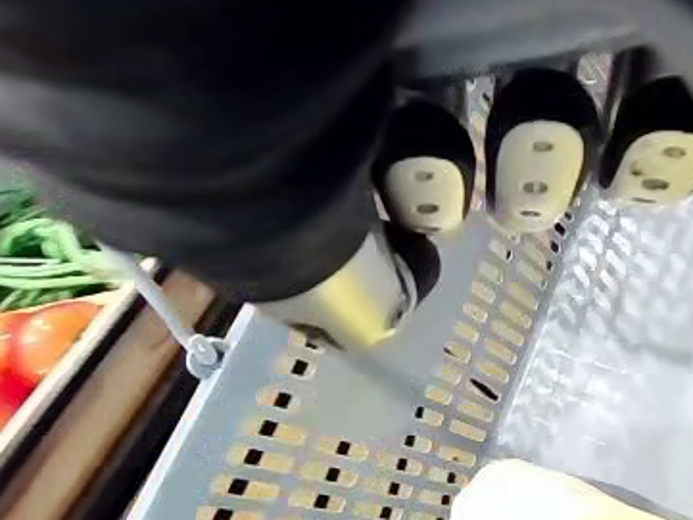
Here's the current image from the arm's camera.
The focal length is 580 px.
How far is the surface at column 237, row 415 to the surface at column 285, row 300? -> 18.4 centimetres.
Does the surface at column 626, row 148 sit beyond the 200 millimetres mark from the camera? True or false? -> False.
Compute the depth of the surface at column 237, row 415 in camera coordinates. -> 25.9 centimetres.
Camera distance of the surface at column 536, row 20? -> 5.9 centimetres.
